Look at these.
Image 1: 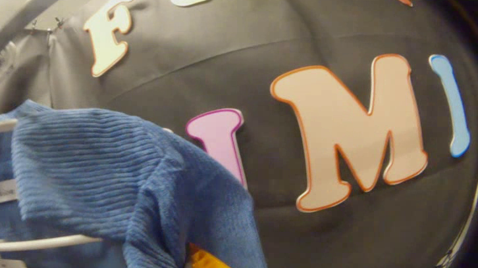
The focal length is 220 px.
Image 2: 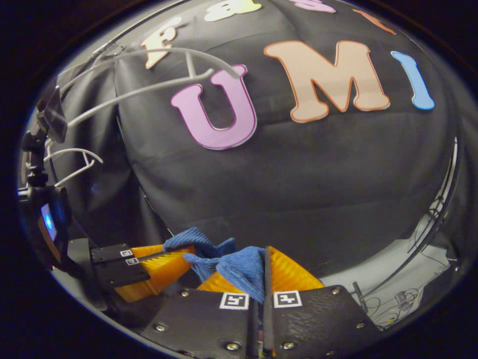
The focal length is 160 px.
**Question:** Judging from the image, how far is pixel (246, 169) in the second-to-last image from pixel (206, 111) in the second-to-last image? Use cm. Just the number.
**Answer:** 15.8

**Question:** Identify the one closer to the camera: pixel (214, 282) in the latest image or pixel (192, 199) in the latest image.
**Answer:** pixel (214, 282) in the latest image

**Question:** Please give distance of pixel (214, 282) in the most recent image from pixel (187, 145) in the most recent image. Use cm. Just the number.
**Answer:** 53.7

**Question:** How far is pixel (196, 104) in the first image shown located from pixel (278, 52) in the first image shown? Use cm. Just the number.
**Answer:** 22.2

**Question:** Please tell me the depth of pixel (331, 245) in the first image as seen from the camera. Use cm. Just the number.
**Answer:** 37.5

